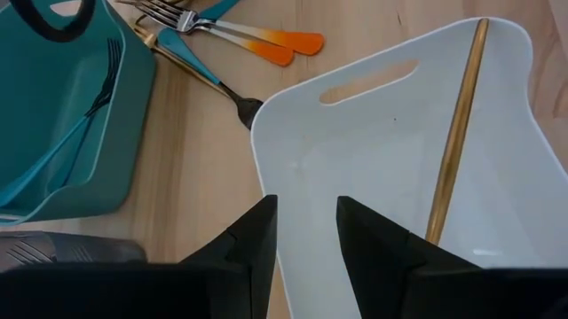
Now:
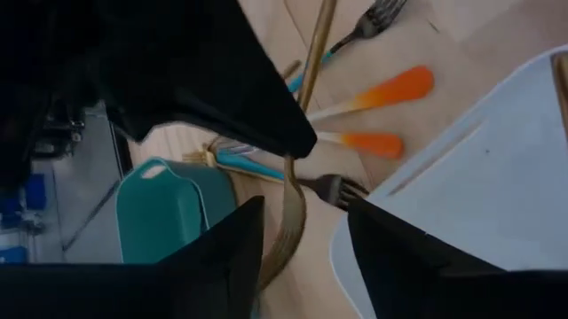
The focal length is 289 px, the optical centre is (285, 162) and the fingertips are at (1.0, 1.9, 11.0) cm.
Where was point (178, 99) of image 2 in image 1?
out of view
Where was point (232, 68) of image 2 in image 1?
out of view
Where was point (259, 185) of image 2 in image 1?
[188, 82]
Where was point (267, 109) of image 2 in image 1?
out of view
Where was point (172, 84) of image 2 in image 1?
out of view
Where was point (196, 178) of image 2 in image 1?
[127, 42]
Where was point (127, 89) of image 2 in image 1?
out of view
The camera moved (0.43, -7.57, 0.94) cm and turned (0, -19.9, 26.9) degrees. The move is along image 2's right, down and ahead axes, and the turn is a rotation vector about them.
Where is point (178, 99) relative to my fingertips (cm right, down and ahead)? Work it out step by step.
Match in image 1: out of view, so can't triangulate
Depth by eye ≈ 10.6 cm
Right of the camera = (x - centre x) × depth / focal length = (178 - 285) × 10.6 / 289 = -3.9 cm
Down from the camera = (y - centre y) × depth / focal length = (99 - 162) × 10.6 / 289 = -2.3 cm
Offset = (right, down, depth) - fingertips = (-3.9, -2.3, 10.6) - (1.0, 1.9, 11.0) = (-4.9, -4.2, -0.4) cm
Between the fingers? no
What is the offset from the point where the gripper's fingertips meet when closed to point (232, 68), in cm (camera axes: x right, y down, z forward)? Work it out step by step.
Match in image 1: out of view, so can't triangulate
Depth by eye ≈ 10.3 cm
Right of the camera = (x - centre x) × depth / focal length = (232 - 285) × 10.3 / 289 = -1.9 cm
Down from the camera = (y - centre y) × depth / focal length = (68 - 162) × 10.3 / 289 = -3.4 cm
Offset = (right, down, depth) - fingertips = (-1.9, -3.4, 10.3) - (1.0, 1.9, 11.0) = (-2.9, -5.3, -0.7) cm
Between the fingers? no
